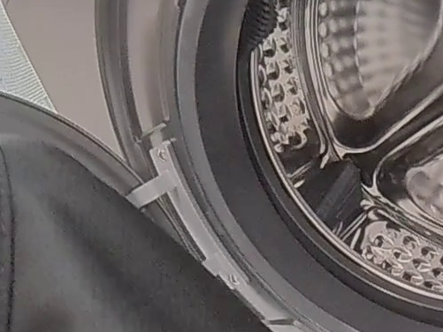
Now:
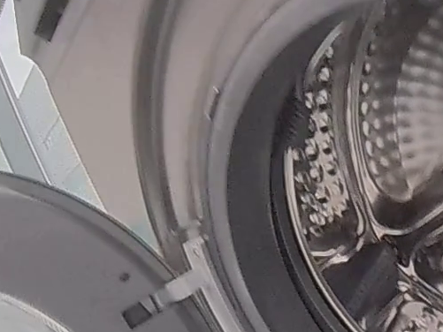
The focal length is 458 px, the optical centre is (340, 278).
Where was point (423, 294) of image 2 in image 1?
[386, 212]
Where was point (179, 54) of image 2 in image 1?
out of view
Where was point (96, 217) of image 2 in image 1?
[58, 125]
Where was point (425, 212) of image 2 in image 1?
[387, 128]
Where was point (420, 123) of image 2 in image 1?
[380, 39]
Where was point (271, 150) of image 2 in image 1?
[237, 48]
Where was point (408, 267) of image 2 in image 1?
[370, 186]
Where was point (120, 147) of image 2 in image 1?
[82, 55]
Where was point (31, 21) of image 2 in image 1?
out of view
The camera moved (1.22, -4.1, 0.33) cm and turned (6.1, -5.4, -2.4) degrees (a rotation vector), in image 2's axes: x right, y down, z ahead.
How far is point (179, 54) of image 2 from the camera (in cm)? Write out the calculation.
Same point in image 1: out of view, so can't triangulate
Estimated depth ≈ 25.5 cm
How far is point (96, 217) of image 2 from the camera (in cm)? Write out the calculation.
Same point in image 1: (58, 125)
Lens distortion: too large to triangulate
Estimated depth ≈ 31.6 cm
